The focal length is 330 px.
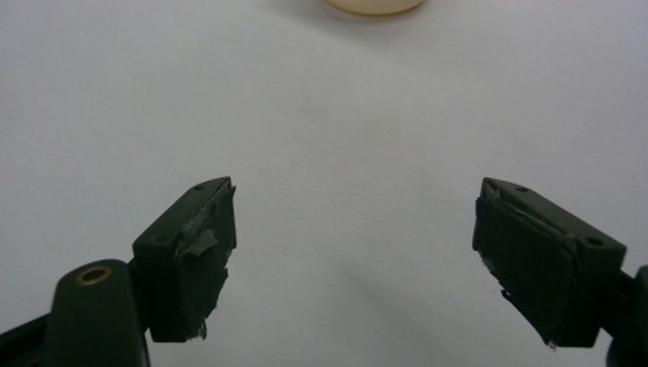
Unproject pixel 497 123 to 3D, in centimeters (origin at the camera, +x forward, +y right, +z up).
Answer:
(19.5, 10.3, 3.5)

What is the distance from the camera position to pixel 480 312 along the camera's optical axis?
0.145 m

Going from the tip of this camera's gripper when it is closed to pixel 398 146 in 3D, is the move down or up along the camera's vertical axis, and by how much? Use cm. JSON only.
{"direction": "up", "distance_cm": 2.7}

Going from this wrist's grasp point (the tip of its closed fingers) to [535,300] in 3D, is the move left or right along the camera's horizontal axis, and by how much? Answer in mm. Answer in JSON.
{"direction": "right", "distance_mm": 39}

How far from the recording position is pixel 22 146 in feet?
0.620

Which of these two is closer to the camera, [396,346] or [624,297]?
[624,297]

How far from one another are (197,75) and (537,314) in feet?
0.703

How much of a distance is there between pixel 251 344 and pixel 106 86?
183 mm

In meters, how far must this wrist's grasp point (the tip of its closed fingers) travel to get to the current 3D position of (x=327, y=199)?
0.059

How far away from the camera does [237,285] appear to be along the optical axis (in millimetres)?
151

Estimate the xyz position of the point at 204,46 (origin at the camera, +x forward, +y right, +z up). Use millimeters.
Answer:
(227, -82, 94)

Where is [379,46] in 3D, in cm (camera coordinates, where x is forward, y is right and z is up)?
(22.6, 3.8, 9.3)

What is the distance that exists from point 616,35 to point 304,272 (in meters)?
0.271

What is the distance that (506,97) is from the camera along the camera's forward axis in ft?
0.673

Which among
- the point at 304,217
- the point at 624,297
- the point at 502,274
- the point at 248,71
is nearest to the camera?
the point at 624,297

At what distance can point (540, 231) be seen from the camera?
7.1cm

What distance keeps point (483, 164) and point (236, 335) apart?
152 mm

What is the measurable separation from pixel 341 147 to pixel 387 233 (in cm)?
5.5

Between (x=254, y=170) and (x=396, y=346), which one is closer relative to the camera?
(x=396, y=346)

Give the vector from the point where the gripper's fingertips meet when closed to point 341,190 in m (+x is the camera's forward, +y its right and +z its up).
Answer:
(0.061, 0.001, 0.003)

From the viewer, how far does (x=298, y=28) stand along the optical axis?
0.236 meters

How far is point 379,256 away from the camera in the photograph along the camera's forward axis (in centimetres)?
15.7

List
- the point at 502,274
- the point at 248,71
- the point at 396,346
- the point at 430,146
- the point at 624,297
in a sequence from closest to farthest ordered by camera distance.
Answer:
the point at 624,297
the point at 502,274
the point at 396,346
the point at 430,146
the point at 248,71

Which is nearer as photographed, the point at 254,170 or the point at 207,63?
the point at 254,170

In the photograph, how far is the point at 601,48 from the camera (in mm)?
226

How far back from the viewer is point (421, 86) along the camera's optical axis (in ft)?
0.685
